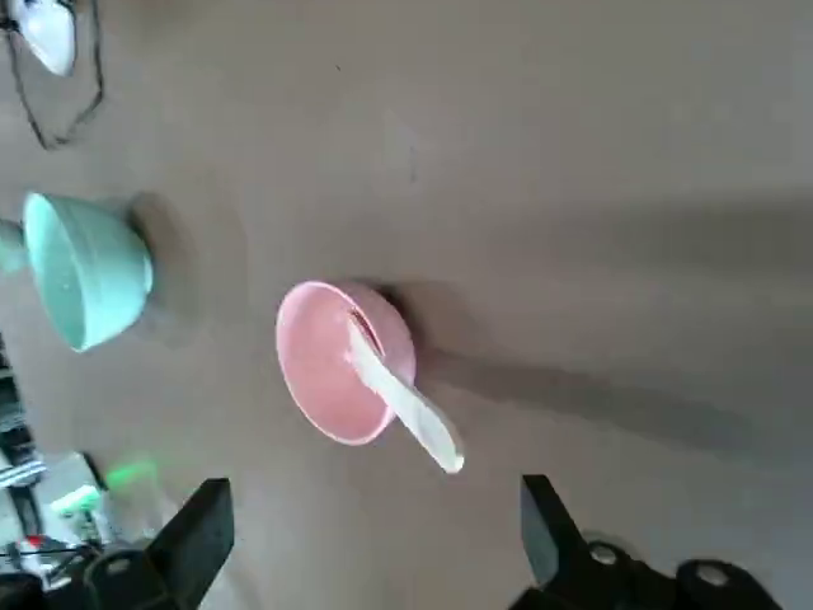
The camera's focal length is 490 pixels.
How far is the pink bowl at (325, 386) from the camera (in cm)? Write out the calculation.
Real span ~ 11.7 cm
Edge pixels: (345, 282), (345, 442)
Span in pixels = 442 - 282 = 160 px
Distance = focal length * real span / span in pixels = 490 * 11.7 / 160 = 35.8 cm
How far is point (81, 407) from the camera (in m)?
1.072
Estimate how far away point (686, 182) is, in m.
0.228
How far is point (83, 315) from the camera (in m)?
0.669
